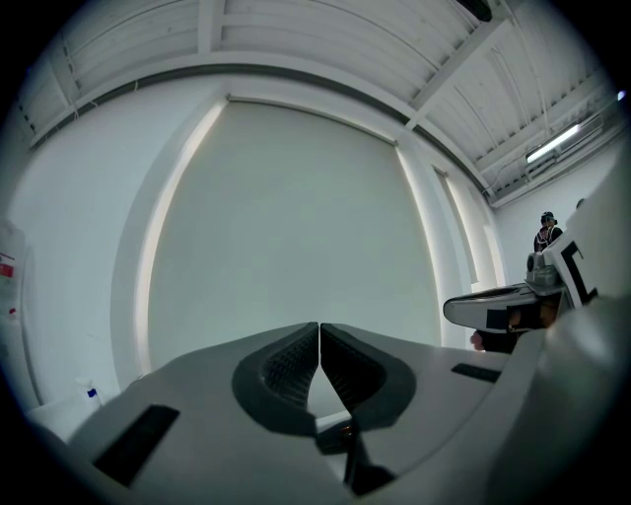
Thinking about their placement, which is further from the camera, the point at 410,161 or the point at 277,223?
the point at 410,161

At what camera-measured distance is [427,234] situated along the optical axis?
903 millimetres

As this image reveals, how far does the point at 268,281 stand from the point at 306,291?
0.138 m

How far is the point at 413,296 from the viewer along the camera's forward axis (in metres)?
0.708

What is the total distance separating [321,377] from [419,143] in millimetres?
1949

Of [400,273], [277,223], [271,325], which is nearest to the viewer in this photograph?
[271,325]

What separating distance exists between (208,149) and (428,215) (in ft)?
4.552

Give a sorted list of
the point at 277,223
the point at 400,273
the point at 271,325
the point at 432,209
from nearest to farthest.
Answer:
the point at 271,325
the point at 277,223
the point at 400,273
the point at 432,209

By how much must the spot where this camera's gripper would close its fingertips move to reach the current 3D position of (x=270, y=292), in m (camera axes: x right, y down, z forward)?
(-0.165, 0.086, 0.378)

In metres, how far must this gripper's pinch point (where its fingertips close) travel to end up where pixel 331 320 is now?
0.472

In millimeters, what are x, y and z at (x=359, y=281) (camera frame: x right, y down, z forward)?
(182, 128, 615)

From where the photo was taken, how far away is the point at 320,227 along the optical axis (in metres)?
0.620

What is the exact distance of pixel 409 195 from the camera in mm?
949

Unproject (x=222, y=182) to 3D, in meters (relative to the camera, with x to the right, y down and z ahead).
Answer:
(-0.390, -0.285, 0.525)

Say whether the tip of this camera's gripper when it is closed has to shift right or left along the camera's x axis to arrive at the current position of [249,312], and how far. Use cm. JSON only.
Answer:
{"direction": "left", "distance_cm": 22.8}

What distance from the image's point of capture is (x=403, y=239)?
2.586ft

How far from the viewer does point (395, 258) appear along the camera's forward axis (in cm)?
72.5

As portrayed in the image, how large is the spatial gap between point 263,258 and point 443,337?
1174mm

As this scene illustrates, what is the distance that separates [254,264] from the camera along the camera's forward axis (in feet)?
1.623

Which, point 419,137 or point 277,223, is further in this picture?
point 419,137

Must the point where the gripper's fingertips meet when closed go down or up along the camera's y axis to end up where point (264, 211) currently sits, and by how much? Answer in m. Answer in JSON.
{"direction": "up", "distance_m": 0.211}

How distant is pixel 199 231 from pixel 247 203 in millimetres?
209

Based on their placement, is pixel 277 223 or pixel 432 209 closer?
pixel 277 223

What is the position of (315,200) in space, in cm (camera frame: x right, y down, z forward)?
(-0.7, -22.9, 64.8)

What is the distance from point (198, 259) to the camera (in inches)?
16.96

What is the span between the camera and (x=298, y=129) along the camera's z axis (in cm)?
75.7

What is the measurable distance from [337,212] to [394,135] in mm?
1177
